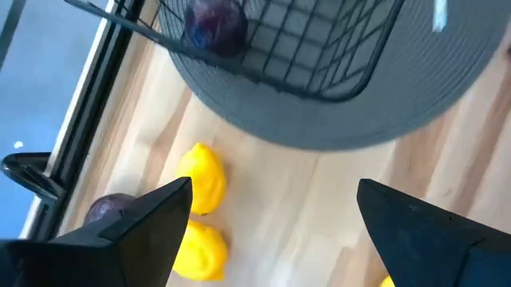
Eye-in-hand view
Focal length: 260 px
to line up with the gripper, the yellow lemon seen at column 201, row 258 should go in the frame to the right.
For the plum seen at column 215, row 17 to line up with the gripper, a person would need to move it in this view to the right.
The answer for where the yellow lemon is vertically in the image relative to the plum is down.
